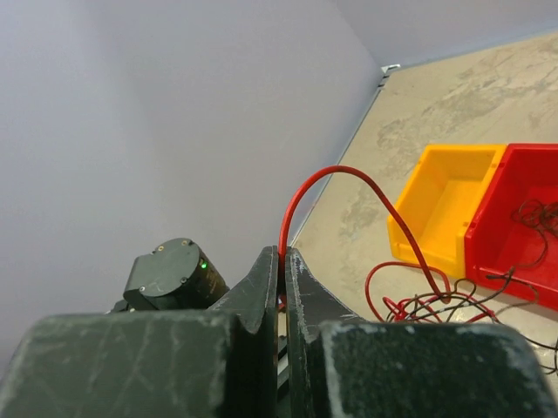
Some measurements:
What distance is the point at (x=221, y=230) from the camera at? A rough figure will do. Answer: Around 743 millimeters.
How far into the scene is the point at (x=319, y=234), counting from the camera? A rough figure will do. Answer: Around 728 millimeters.
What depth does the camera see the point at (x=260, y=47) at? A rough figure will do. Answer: Around 731 millimeters.
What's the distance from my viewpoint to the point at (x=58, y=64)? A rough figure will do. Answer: Around 549 millimeters.
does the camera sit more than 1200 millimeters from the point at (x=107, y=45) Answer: No.
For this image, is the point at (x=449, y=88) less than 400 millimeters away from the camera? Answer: No.
